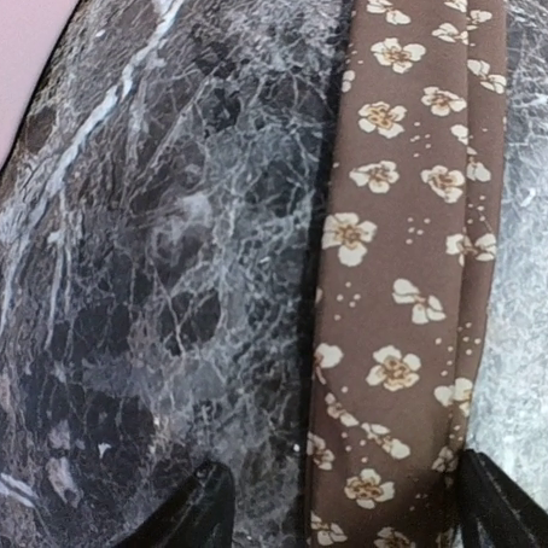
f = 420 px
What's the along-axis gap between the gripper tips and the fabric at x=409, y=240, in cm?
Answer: 2.4 centimetres
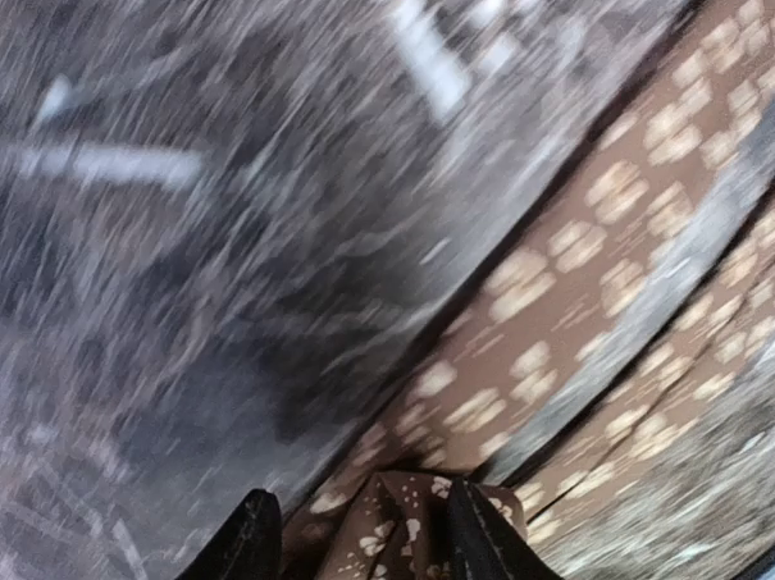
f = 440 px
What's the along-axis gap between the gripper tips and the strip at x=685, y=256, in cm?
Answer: 2.6 centimetres
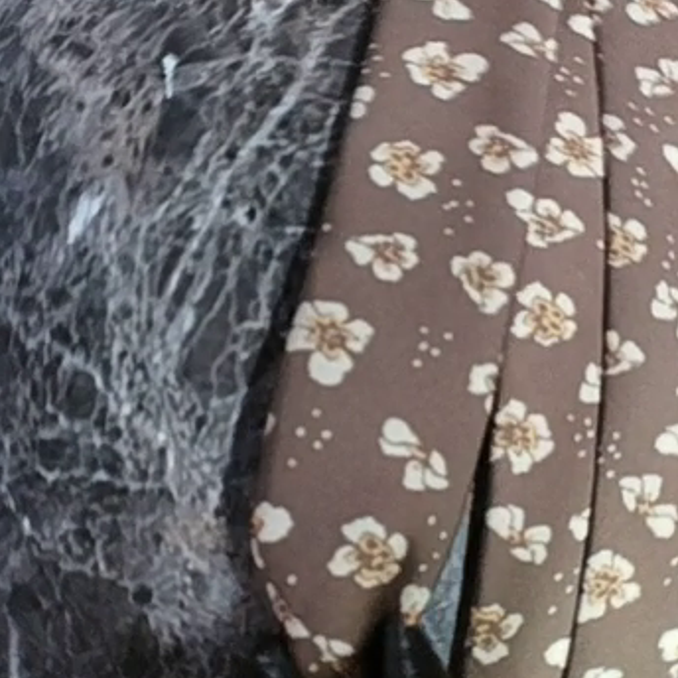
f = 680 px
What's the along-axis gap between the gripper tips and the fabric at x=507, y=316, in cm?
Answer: 3.1 centimetres
